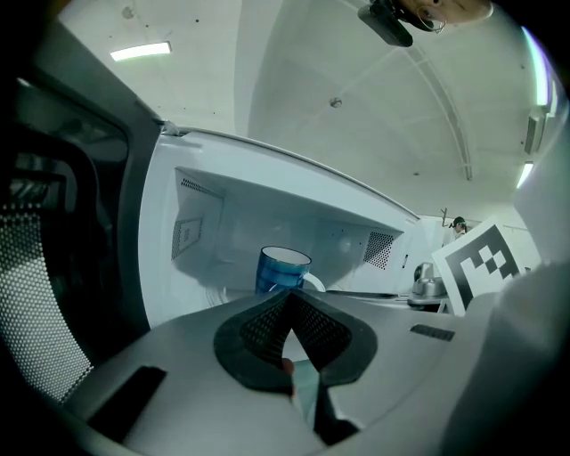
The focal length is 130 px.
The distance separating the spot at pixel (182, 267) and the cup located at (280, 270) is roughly 161 mm.
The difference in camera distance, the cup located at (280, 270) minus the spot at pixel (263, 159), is 61 mm.
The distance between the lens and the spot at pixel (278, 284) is 160 mm.
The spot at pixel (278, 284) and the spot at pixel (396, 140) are 4144 mm apart.
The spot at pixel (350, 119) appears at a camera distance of 2375 mm.
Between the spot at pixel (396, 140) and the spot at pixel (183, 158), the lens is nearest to the spot at pixel (183, 158).
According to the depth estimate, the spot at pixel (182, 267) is 178 mm from the camera.
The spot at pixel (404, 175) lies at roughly 3564 mm from the camera.
